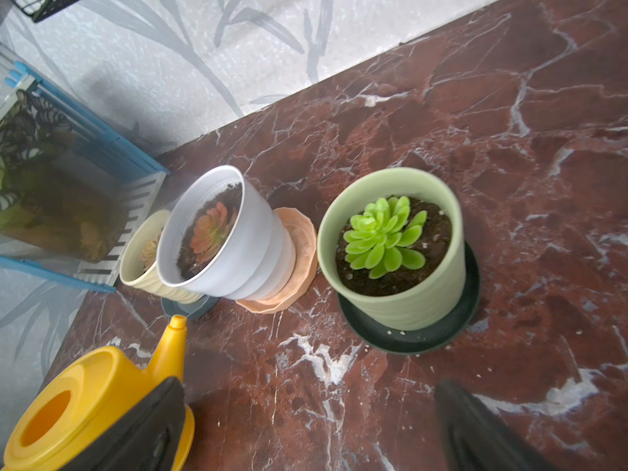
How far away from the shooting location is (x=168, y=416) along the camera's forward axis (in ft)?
0.26

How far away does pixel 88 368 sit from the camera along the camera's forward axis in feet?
0.76

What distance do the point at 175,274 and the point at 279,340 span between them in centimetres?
13.5

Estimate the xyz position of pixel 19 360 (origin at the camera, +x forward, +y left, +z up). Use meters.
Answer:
(0.554, 0.637, -0.253)

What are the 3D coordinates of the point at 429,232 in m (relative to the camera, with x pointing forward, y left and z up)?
(0.193, -0.083, 0.002)

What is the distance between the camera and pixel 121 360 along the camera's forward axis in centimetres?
23.5

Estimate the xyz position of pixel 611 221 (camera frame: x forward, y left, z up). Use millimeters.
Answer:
(209, -228, 10)

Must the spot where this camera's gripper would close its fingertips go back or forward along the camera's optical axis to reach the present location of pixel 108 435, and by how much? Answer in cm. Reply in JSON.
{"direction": "back", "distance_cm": 3.2}

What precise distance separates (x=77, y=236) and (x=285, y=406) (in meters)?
0.59

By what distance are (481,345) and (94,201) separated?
0.74 m

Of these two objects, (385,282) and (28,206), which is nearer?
(385,282)

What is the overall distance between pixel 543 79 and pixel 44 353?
992 millimetres

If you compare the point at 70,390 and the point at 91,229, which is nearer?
the point at 70,390

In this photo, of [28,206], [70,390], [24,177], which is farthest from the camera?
[28,206]

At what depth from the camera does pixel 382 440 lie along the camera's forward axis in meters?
0.22

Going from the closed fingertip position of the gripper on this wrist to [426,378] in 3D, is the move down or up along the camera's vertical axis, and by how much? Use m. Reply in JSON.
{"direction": "down", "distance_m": 0.060}

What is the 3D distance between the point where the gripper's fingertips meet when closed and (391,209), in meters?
0.15

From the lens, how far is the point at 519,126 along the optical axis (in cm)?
27.6

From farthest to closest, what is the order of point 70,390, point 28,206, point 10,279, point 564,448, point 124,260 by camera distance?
point 10,279 > point 28,206 > point 124,260 > point 70,390 > point 564,448

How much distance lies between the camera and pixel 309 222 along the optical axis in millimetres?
336

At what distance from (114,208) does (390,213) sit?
2.228ft

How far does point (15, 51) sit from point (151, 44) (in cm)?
34.4

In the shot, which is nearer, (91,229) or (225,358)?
(225,358)

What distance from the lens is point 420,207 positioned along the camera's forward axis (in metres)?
0.20

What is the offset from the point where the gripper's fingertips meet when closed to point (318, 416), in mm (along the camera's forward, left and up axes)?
(154, -6, -108)

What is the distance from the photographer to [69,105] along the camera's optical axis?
19.88 inches

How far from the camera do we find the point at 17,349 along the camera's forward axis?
0.55 m
